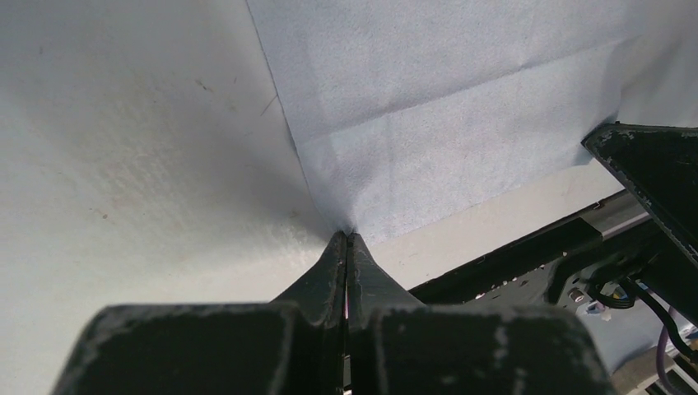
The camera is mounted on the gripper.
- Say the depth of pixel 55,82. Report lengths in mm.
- 83 mm.
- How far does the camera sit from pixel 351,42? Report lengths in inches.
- 4.0 in.
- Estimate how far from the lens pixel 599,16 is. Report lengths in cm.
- 12.7 cm.
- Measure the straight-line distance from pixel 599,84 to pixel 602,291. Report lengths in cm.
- 19.4 cm.
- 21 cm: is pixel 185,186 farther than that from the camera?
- No.
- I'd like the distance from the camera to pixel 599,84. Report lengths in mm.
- 149 mm.
